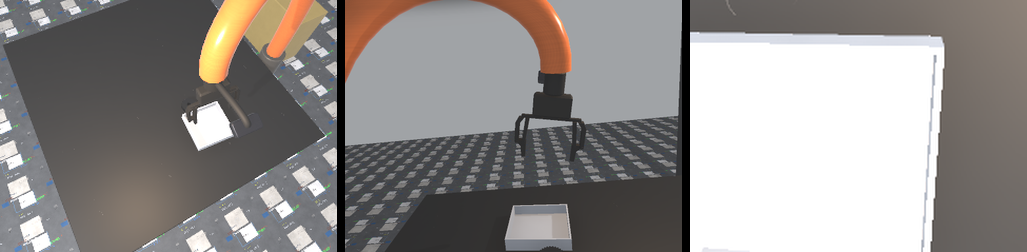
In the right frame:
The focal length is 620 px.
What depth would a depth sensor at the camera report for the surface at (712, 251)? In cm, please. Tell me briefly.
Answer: Roughly 34.3 cm.
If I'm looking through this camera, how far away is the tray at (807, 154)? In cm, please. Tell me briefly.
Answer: 32.4 cm or so.
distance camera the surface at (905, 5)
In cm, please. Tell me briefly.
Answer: Looks like 29.9 cm.
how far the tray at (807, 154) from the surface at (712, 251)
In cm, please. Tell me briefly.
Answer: Estimated: 8.1 cm.
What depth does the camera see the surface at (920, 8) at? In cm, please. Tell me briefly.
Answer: Close to 29.9 cm.
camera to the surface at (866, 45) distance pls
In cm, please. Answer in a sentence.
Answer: It's roughly 28.2 cm from the lens.
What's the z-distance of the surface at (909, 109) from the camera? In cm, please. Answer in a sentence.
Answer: I'd estimate 31.2 cm.
